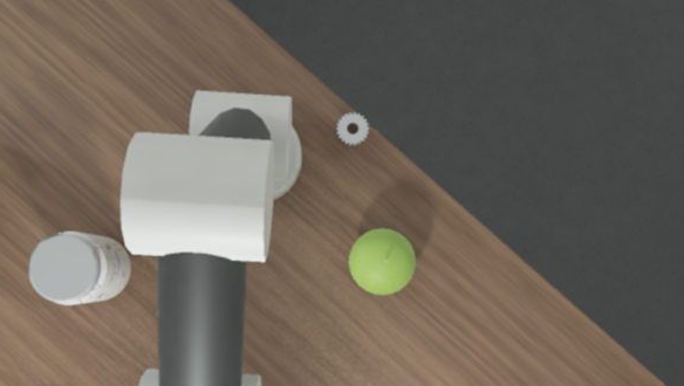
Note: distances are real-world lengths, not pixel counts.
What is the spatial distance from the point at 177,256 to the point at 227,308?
0.051 metres

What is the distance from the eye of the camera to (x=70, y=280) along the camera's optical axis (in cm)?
68.3

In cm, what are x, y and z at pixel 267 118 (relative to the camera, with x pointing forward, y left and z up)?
(65.0, 6.5, 6.5)

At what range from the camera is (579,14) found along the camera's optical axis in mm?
1776

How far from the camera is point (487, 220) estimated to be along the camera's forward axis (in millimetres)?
1717

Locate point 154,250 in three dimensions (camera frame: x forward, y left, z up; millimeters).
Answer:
(463, 118, -36)

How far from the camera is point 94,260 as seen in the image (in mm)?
685

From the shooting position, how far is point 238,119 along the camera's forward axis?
596 mm

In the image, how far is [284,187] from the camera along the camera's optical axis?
0.784 m

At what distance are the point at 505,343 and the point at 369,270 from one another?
0.602 feet

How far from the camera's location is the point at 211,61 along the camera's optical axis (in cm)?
83.0

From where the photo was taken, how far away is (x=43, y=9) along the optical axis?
0.829m
